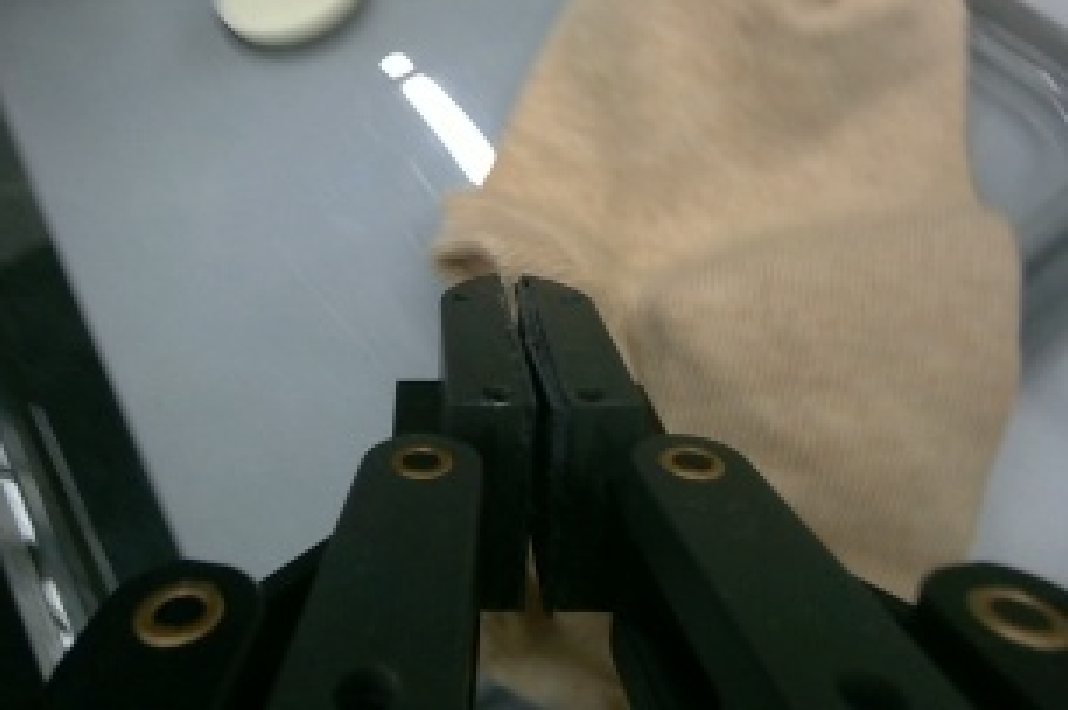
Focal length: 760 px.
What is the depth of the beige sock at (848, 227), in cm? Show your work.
Physical size ≈ 8.5 cm
Opposite edges: (560, 18), (1017, 349)
Apparent size = √((1017 - 560)² + (349 - 18)²) = 564 px
Distance = focal length · physical size / apparent size = 760 · 8.5 / 564 = 11.5 cm
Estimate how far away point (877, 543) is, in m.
0.087
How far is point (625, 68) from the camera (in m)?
0.120
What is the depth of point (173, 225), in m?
0.155
